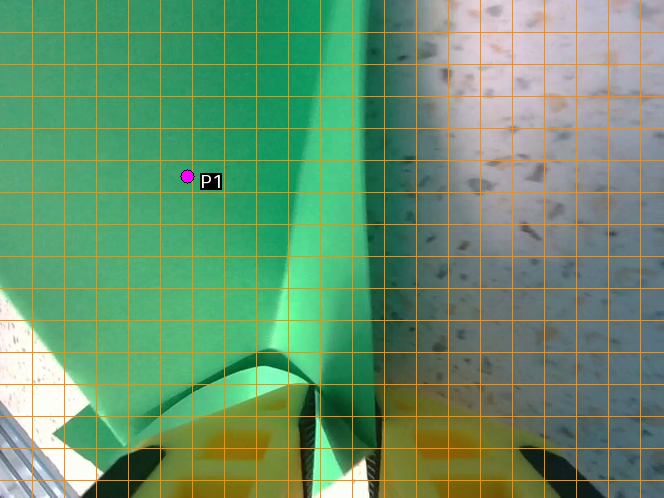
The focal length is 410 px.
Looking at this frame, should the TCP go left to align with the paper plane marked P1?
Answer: yes
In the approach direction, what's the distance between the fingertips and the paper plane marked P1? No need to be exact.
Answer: roughly 1 centimetre
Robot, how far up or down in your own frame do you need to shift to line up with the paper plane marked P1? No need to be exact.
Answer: 5 centimetres up
